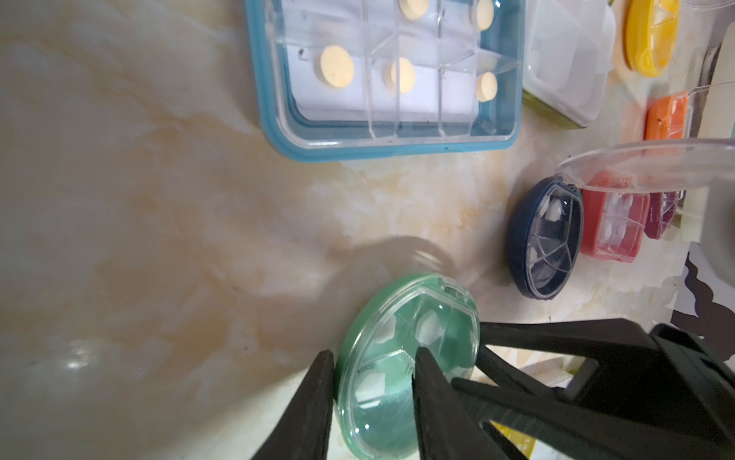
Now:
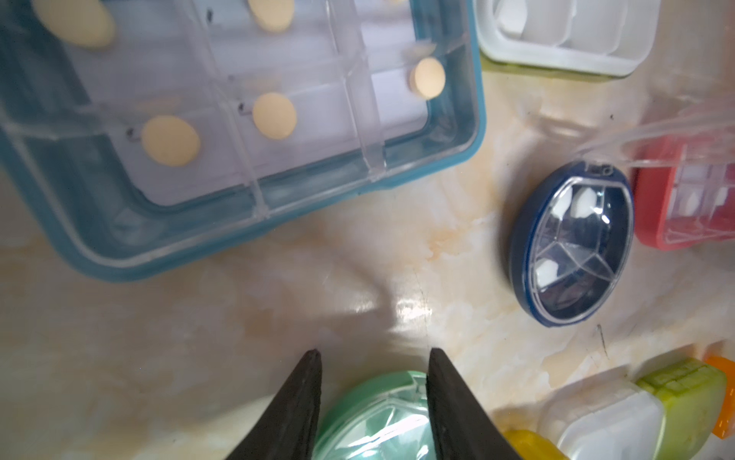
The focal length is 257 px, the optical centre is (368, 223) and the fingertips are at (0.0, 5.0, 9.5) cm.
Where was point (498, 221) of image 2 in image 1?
[503, 211]
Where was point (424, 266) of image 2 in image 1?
[455, 233]
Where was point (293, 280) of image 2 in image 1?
[371, 215]
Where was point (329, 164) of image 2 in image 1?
[420, 125]
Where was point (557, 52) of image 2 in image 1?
[555, 95]
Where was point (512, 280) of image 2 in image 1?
[510, 255]
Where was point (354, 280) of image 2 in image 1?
[410, 229]
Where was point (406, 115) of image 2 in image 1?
[466, 109]
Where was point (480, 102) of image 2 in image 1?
[519, 111]
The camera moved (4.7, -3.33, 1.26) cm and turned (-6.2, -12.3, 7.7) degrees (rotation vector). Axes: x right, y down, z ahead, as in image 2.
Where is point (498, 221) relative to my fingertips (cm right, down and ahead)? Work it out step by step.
In image 1: (503, 211)
Lens distortion: small
Corrected for the turn = (503, 211) rotated by (6.2, 12.3, -7.7) degrees = (581, 153)
Shift in x = 581 − 498 = 83 px
Pixels from centre = 581 − 368 = 213 px
Depth = (focal length × move right − pixels from centre × move ahead) / shift = (257 × 4.7 − 213 × 1.26) / 83 = (1207.9 − 268.38) / 83 = 939.52 / 83 = 11.3 cm
Right of the camera = (x − centre x) × depth / focal length = (498 − 368) × 11.3 / 257 = 5.7 cm
Down from the camera = (y − centre y) × depth / focal length = (221 − 223) × 11.3 / 257 = -0.1 cm
From the fingertips = (right, down, depth) − fingertips = (5.7, -0.1, 11.3) − (0.0, 5.0, 9.5) = (5.7, -5.1, 1.8) cm
Between the fingers? no
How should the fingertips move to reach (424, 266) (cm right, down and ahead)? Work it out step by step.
In image 1: (455, 233)
Lens distortion: small
Corrected for the turn = (455, 233) rotated by (6.2, 12.3, -7.7) degrees = (522, 188)
Shift in x = 522 − 424 = 98 px
Pixels from centre = 522 − 368 = 154 px
Depth = (focal length × move right − pixels from centre × move ahead) / shift = (257 × 4.7 − 154 × 1.26) / 98 = (1207.9 − 194.04) / 98 = 1013.86 / 98 = 10.3 cm
Right of the camera = (x − centre x) × depth / focal length = (424 − 368) × 10.3 / 257 = 2.2 cm
Down from the camera = (y − centre y) × depth / focal length = (266 − 223) × 10.3 / 257 = 1.7 cm
From the fingertips = (right, down, depth) − fingertips = (2.2, 1.7, 10.3) − (0.0, 5.0, 9.5) = (2.2, -3.3, 0.8) cm
Between the fingers? no
